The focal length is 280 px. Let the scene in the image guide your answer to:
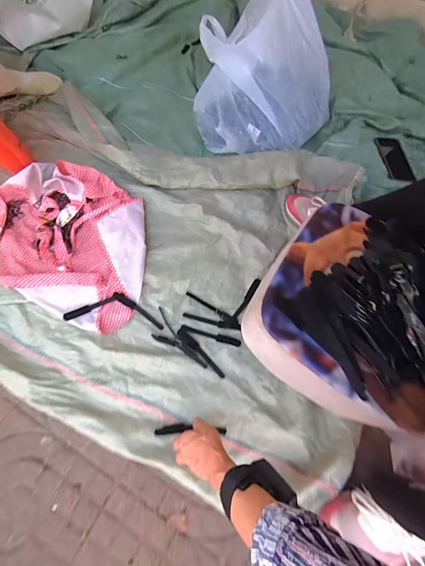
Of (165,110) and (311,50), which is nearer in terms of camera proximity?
(311,50)

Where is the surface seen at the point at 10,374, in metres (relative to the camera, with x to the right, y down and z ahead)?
(-0.401, 0.174, 0.589)

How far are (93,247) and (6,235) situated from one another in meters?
0.218

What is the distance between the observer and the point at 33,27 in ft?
2.794

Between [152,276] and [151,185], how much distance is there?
26.1cm

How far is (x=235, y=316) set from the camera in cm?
65.3

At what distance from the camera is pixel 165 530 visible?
1.776 ft

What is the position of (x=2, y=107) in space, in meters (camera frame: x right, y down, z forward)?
(-0.627, -0.529, 0.785)

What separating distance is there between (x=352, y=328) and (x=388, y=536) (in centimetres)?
35.3

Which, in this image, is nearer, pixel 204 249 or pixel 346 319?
pixel 346 319

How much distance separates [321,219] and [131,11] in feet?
4.077

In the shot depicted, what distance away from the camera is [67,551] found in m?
0.536

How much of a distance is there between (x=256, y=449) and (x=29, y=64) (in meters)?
1.348

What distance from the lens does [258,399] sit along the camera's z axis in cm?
59.4

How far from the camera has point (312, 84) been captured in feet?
2.389

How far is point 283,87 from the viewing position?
740 mm

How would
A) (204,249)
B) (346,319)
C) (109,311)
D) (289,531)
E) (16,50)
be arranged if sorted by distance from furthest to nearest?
(16,50) > (204,249) > (109,311) > (346,319) > (289,531)

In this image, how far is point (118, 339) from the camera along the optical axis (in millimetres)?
635

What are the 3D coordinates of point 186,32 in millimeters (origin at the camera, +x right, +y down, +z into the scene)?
(-100, -977, 983)

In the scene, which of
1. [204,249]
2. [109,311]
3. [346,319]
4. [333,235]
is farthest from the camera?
[204,249]

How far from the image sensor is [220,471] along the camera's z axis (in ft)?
1.339

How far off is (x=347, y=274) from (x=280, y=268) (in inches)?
3.49

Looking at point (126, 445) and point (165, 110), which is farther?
point (165, 110)
